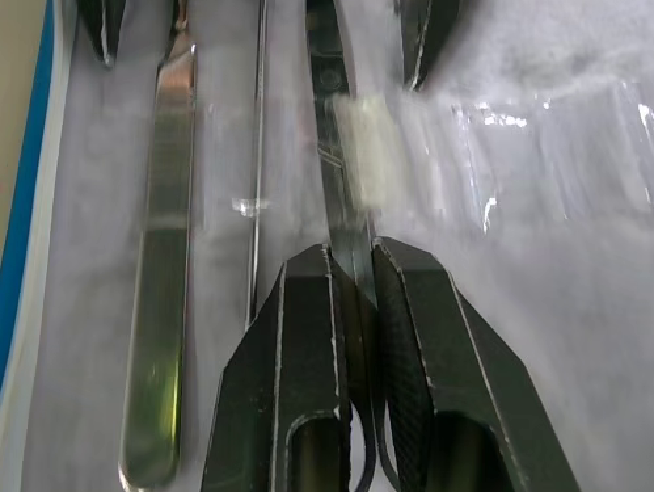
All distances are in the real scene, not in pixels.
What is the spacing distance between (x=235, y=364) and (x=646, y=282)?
104 millimetres

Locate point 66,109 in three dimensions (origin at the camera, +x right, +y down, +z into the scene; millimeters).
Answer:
(-61, -32, 115)

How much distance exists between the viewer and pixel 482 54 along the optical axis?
0.130 metres

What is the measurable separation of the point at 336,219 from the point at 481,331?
0.046m

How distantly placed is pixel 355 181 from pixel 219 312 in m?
0.041

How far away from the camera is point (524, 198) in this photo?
0.123m

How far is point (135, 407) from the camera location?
0.094m

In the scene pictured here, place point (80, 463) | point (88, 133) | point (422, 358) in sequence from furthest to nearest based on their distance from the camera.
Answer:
point (88, 133)
point (80, 463)
point (422, 358)

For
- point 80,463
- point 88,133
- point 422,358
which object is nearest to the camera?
point 422,358

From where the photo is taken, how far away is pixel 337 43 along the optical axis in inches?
4.94

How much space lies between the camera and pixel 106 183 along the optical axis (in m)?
0.112

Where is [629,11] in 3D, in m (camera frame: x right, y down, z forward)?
(0.084, -0.065, 0.142)

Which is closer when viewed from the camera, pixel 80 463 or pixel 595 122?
pixel 80 463

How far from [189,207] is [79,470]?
5.5cm

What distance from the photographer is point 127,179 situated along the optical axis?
11.3cm

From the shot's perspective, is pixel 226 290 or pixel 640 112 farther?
pixel 640 112

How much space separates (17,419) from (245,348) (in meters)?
0.058

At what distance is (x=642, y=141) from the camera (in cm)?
13.2

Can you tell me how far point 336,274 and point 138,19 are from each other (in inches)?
3.33

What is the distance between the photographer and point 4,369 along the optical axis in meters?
0.098

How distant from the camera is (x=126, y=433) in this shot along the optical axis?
9.4 cm

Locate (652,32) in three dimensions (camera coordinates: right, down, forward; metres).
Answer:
(0.090, -0.059, 0.141)
